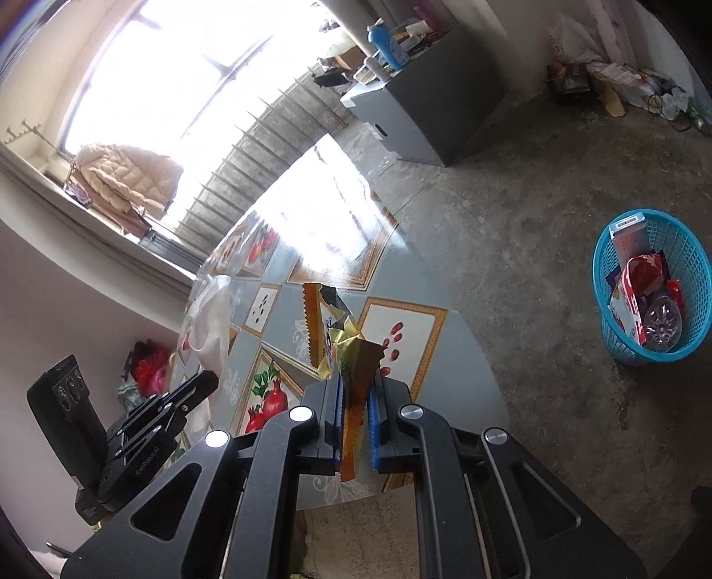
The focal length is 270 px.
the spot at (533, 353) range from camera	0.526 m
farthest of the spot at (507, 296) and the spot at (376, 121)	the spot at (376, 121)
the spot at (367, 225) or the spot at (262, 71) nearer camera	the spot at (367, 225)
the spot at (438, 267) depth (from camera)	0.829 m
